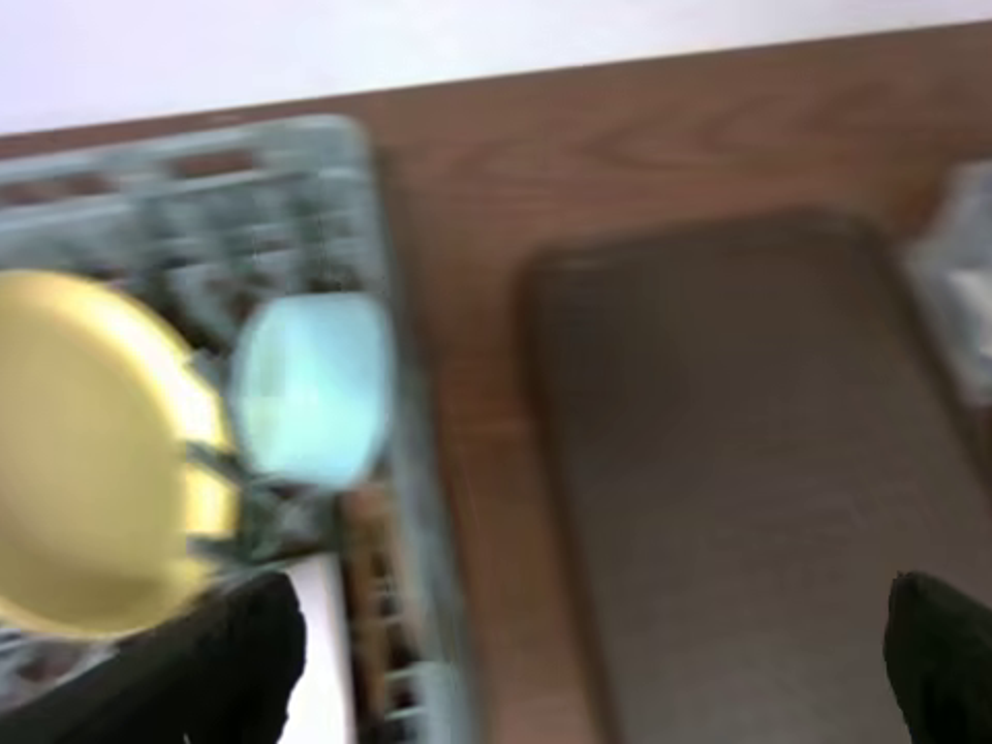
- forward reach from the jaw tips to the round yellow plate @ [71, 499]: 20.8 centimeters
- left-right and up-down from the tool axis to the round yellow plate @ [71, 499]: Left by 26.6 centimeters and down by 13.7 centimeters
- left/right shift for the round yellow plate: Left by 26.6 centimeters
